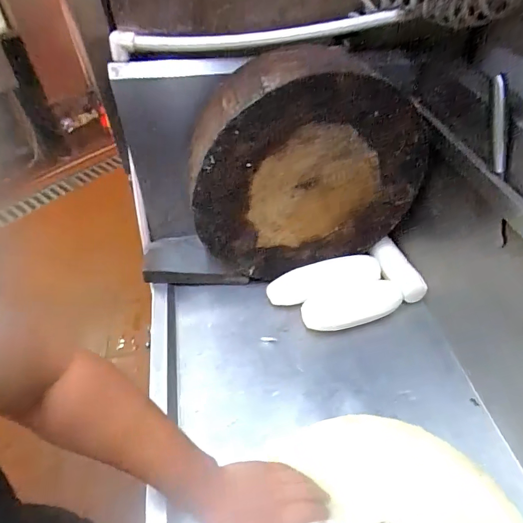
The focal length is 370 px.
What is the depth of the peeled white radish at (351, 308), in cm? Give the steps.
Opposite edges: (301, 317), (401, 292)
Physical size: about 20.4 cm
Apparent size = sqrt((401 - 301)^2 + (317 - 292)^2) = 103 px
Depth = focal length * physical size / apparent size = 370 * 20.4 / 103 = 73.3 cm
